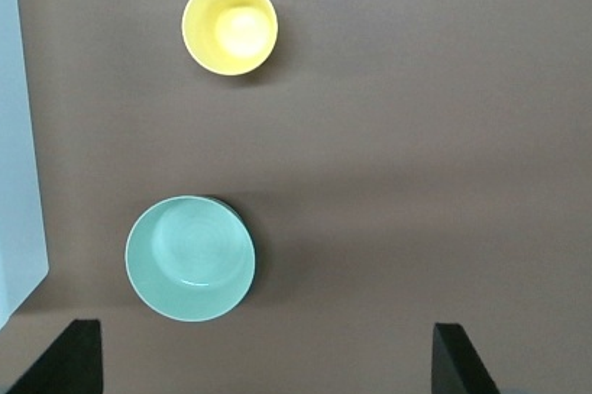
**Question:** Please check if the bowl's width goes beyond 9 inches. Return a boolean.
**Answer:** False

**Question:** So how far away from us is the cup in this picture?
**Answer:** 20.8 inches

